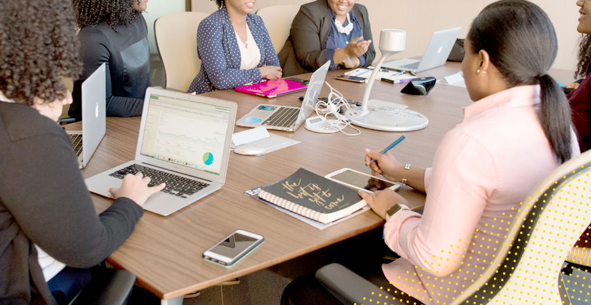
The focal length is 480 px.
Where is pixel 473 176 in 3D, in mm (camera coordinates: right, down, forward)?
(337, 45, 914)

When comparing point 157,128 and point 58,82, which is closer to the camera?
point 58,82

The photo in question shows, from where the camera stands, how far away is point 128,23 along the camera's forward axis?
211 cm

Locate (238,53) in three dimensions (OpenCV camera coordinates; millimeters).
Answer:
(-301, -519, 2527)

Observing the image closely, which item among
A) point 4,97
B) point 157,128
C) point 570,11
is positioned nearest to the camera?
point 4,97

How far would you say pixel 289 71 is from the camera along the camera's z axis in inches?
121

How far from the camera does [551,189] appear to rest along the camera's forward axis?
0.77 meters

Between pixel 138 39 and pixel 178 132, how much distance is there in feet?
3.55

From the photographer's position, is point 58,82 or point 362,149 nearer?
point 58,82

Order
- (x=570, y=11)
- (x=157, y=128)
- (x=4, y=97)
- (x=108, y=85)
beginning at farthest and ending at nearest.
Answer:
(x=570, y=11)
(x=108, y=85)
(x=157, y=128)
(x=4, y=97)

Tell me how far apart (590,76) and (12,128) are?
1788 millimetres

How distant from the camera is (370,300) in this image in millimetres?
973

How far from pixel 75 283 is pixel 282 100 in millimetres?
1324

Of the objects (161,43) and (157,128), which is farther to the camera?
(161,43)

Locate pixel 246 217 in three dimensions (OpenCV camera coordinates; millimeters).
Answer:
(-117, 156, 1158)

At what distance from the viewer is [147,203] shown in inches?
47.1

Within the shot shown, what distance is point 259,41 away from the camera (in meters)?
2.70

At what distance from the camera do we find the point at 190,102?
4.33ft

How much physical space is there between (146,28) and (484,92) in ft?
5.98

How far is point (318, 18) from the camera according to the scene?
115 inches

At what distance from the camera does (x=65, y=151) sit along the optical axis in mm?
860

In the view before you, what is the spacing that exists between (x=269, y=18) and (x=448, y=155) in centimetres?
248

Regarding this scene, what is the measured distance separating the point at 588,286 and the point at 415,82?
1199 millimetres
